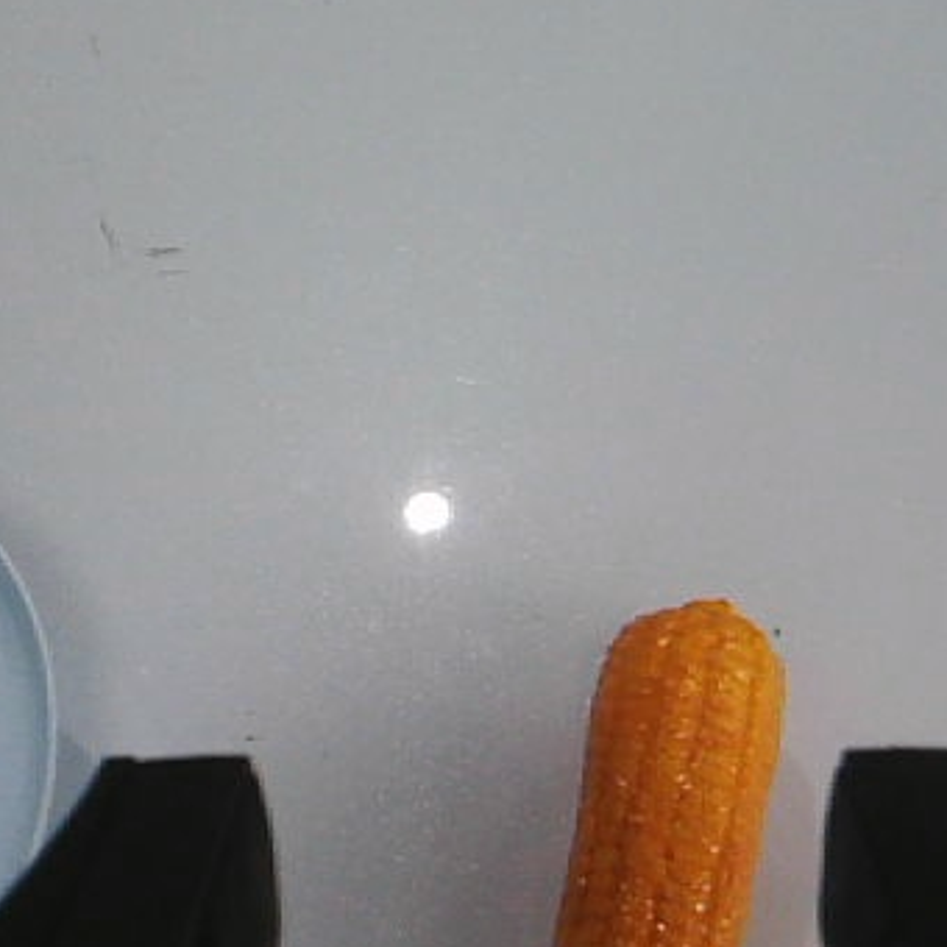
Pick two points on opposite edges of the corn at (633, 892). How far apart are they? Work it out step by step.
Actual size ≈ 3.9 cm
Edges: (565, 881), (746, 912)
Size in pixels = √((746 − 565)² + (912 − 881)²) = 184 px
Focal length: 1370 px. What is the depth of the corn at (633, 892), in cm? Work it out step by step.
Depth = focal length × actual size ÷ size in pixels = 1370 × 3.9 ÷ 184 = 29.0 cm
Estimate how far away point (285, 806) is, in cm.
35.0
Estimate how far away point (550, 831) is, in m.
0.34
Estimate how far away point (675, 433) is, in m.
0.40
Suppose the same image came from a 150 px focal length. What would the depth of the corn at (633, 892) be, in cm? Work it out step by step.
Depth = focal length × actual size ÷ size in pixels = 150 × 3.9 ÷ 184 = 3.2 cm
